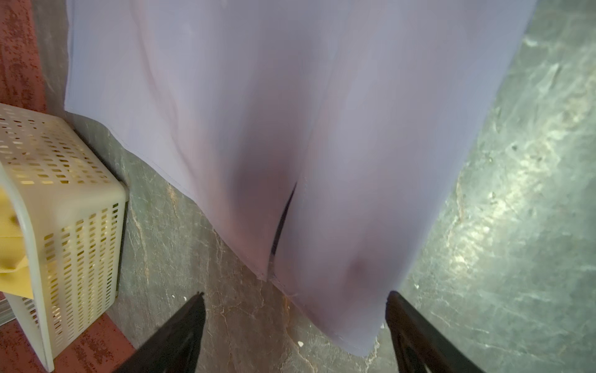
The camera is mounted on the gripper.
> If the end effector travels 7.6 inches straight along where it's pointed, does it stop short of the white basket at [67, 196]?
no
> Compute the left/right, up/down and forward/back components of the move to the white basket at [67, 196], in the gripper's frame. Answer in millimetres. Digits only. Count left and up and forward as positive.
262, -31, 147
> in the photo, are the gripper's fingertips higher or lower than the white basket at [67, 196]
lower
